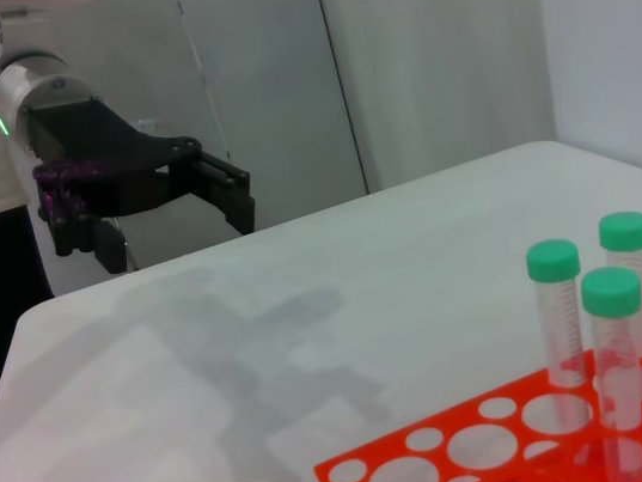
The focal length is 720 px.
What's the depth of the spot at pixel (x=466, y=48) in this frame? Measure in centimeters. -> 105.0
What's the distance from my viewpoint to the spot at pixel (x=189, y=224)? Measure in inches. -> 82.3
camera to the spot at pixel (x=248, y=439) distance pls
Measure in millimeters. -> 477
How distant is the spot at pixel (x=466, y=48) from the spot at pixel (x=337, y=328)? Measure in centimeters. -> 61.8
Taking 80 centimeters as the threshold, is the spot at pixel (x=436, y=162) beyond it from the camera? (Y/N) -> Y
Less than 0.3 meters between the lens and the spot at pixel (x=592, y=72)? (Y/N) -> N
